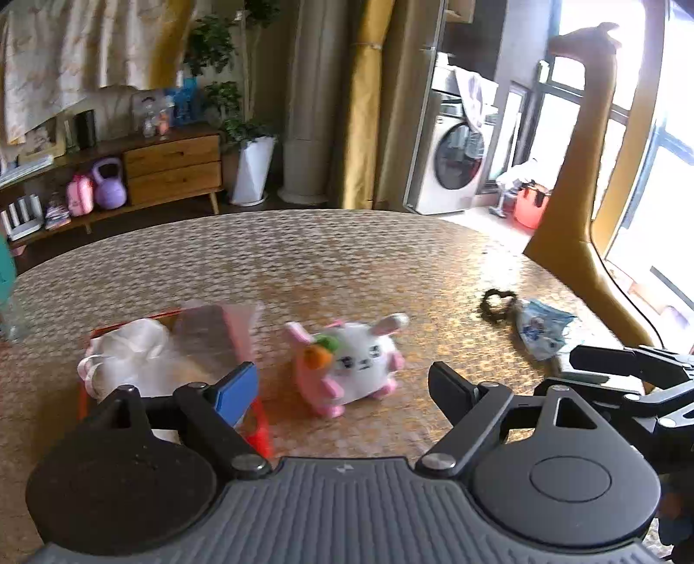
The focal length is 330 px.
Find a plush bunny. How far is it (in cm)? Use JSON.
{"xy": [348, 363], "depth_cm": 30.8}
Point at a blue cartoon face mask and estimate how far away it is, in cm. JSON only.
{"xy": [541, 324], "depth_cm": 46.2}
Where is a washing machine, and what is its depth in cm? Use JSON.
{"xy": [451, 153], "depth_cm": 182.7}
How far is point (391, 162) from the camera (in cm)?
169.4
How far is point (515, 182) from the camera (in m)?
2.30
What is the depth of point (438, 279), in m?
0.58
